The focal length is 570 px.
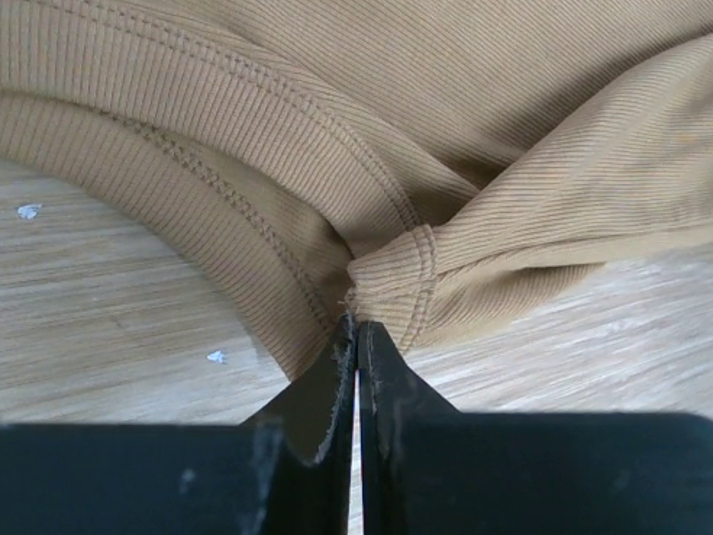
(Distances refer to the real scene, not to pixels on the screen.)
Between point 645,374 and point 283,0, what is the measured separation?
0.234 meters

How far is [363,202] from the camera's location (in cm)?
16.2

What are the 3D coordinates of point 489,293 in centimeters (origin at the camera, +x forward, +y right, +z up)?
(19.6, 4.6, -0.9)

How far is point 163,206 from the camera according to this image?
0.461 ft

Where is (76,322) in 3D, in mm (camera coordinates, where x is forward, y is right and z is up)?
(141, -69, -13)

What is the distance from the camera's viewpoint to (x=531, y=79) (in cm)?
19.5

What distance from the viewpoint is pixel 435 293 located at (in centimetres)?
17.4

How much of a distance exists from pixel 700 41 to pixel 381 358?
197 millimetres

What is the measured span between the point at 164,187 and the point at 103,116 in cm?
2.1

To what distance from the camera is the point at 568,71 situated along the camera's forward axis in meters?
0.202

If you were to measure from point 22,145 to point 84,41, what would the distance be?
0.087 ft

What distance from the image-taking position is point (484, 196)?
17.1 cm

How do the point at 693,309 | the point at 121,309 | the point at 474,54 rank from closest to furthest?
the point at 121,309, the point at 474,54, the point at 693,309

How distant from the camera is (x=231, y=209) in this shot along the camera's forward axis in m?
0.147

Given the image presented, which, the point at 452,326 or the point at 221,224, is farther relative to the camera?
the point at 452,326

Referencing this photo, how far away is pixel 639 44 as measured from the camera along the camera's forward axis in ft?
0.699

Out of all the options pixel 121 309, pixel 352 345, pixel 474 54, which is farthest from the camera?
pixel 474 54

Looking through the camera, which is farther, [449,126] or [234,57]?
[449,126]

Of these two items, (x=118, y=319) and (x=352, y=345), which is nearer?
(x=352, y=345)

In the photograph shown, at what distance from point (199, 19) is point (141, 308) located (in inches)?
2.88

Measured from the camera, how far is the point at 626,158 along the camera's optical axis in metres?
0.207

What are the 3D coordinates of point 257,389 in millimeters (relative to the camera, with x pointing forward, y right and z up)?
(169, -29, -36)

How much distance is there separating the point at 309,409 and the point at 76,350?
0.083 metres
